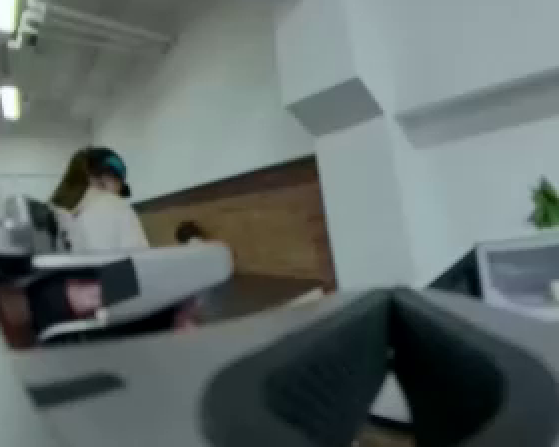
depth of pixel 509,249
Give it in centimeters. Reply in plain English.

Measured from the camera, pixel 509,249 is 60.9 cm away.

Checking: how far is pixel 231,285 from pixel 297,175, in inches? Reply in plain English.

Pixel 297,175 lies at a distance from pixel 231,285 of about 34.8 in.

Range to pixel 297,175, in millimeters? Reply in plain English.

Relative to the camera, pixel 297,175 sits at a depth of 1797 mm.

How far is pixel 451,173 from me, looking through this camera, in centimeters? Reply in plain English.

The z-distance from the camera to pixel 451,173 is 108.1 cm.

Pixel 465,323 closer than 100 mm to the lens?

yes

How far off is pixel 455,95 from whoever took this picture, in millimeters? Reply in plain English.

In this image, the depth of pixel 455,95 is roughly 861 mm.

